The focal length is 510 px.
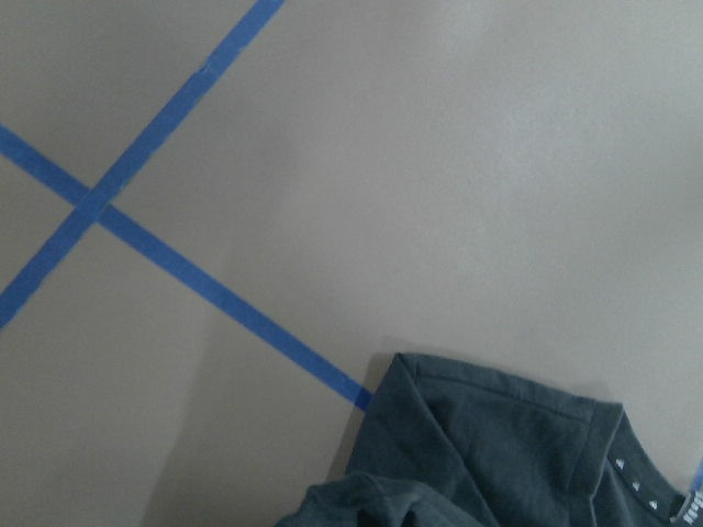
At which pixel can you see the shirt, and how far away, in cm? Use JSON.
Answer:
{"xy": [495, 440], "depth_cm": 28.4}

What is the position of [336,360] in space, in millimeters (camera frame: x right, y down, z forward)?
(-8, 48, 259)

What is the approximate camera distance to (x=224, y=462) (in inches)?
9.38

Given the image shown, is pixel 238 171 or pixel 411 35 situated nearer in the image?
pixel 238 171

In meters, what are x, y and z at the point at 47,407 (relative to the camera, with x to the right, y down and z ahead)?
(-0.128, 0.060, 0.215)

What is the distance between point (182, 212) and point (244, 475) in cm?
12.7

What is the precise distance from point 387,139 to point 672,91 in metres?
0.22

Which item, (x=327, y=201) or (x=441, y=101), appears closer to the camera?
(x=327, y=201)

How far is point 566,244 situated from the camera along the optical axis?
0.31m

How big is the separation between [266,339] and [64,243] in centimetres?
9.8

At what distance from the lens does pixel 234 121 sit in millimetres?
247

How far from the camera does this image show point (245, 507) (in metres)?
0.24

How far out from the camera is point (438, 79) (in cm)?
28.6

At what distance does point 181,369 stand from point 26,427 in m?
0.07

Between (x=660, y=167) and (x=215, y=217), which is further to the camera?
(x=660, y=167)

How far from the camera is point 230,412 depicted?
0.24 m

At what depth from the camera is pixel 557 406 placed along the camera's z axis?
29.8cm

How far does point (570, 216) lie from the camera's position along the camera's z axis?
31.5 centimetres
